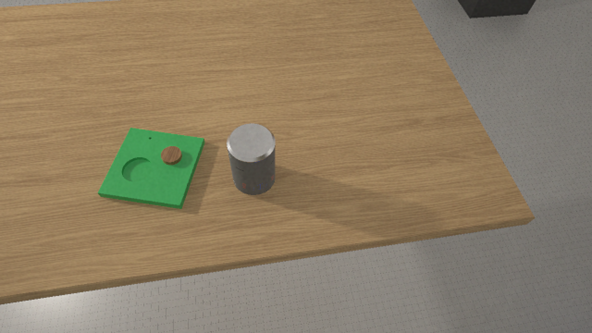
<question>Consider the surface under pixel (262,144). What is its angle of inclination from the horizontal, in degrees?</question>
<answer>0</answer>
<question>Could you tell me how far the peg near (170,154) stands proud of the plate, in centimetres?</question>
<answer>0.9</answer>
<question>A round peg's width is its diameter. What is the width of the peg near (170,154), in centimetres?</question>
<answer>3.5</answer>
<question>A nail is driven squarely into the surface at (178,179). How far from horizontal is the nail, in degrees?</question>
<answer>90</answer>
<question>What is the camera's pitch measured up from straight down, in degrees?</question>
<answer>33</answer>
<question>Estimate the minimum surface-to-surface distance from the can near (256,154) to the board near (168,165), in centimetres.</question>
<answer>6.9</answer>
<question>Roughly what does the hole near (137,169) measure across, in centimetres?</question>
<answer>5.0</answer>
